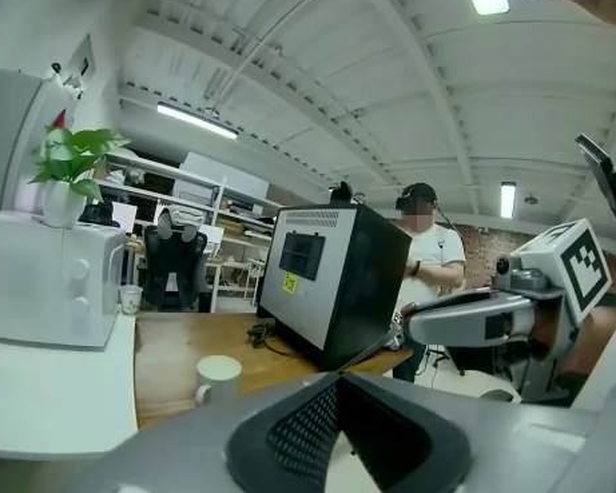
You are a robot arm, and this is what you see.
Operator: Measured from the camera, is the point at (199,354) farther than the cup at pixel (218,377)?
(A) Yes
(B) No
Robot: (A) Yes
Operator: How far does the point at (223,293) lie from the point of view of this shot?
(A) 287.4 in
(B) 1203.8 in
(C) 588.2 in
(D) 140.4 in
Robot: (D) 140.4 in
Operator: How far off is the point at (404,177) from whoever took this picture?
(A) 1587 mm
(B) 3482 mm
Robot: (B) 3482 mm
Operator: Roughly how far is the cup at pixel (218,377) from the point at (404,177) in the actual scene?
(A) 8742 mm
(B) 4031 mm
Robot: (B) 4031 mm
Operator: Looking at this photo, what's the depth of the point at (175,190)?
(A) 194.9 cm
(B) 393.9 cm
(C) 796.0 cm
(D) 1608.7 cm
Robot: (B) 393.9 cm
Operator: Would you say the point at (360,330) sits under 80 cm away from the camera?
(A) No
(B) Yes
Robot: (B) Yes
